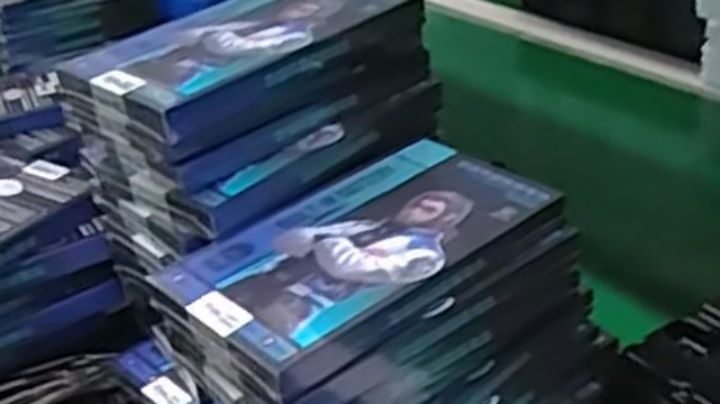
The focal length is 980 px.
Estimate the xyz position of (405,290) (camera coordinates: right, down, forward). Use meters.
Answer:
(0.018, 0.036, 0.400)

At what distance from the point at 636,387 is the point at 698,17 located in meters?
0.449

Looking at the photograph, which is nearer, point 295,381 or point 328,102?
point 295,381

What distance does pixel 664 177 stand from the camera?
0.856 m

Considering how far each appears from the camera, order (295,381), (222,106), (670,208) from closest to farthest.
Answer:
(295,381)
(222,106)
(670,208)

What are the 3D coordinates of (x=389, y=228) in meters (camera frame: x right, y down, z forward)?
(0.013, 0.012, 0.436)

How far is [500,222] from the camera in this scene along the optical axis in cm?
43.2

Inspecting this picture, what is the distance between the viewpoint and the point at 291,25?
0.489 m

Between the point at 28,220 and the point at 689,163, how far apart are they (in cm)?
57.1

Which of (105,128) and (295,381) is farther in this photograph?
(105,128)

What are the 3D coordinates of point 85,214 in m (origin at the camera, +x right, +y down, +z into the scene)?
(-0.153, 0.007, 0.541)

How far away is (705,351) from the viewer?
1.649 ft

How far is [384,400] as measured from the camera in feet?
1.335

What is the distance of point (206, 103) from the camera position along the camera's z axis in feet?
1.430

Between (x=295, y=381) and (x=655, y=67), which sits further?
(x=655, y=67)

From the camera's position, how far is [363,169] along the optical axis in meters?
0.485

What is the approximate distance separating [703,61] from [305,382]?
0.621m

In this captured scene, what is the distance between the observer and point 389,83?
51.7 centimetres

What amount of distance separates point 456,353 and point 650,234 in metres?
0.467

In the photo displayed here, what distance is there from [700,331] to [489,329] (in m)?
0.136

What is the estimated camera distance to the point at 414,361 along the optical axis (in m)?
0.411

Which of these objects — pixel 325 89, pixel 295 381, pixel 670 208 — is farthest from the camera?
pixel 670 208
